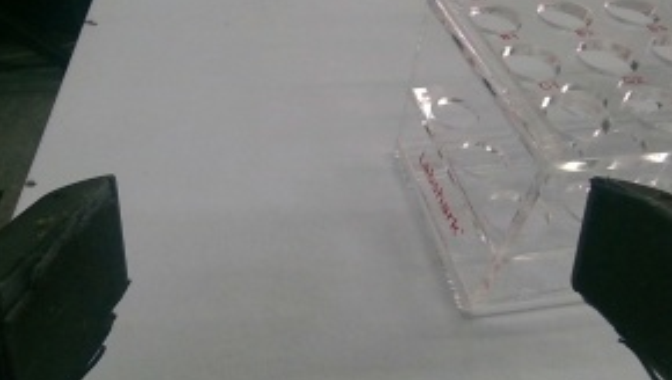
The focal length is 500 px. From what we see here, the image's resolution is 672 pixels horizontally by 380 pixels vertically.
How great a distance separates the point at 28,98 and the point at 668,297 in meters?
1.453

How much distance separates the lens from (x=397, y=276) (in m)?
0.177

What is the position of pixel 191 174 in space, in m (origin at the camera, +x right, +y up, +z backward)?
(-0.059, 0.006, -0.202)

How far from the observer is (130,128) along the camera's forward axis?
0.716ft

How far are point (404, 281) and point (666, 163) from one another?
8.4cm

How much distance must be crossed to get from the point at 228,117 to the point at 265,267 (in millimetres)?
84

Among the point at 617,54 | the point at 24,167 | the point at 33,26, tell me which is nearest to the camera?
the point at 617,54

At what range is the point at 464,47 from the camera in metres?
0.148

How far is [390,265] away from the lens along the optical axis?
0.180m

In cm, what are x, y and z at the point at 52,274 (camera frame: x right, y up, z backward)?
(-3.9, -1.2, -6.5)

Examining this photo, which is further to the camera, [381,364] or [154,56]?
[154,56]

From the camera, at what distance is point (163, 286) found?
0.546 feet

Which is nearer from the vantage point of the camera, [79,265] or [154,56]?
[79,265]

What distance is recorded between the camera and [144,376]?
0.478ft

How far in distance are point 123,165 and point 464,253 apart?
0.454 ft

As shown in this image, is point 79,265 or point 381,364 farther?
point 381,364

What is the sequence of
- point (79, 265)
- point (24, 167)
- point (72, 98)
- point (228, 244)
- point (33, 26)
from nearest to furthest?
1. point (79, 265)
2. point (228, 244)
3. point (72, 98)
4. point (24, 167)
5. point (33, 26)

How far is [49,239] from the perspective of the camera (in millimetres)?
67

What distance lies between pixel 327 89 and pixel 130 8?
0.135 meters

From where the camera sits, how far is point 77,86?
0.235 m

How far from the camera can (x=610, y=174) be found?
0.129 meters

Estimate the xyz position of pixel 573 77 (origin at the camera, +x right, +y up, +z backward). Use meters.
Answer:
(0.063, 0.030, -0.139)

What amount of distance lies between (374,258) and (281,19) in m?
0.166
